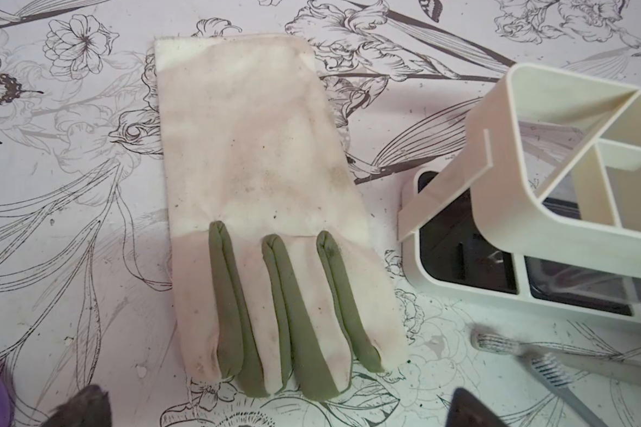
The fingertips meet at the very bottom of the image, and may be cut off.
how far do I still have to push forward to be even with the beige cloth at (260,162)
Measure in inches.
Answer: roughly 6.8in
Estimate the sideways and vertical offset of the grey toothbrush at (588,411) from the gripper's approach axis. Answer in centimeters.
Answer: right 18.9cm, then down 12.0cm
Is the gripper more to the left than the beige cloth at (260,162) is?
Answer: no
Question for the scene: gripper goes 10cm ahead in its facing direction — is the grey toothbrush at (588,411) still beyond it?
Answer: no
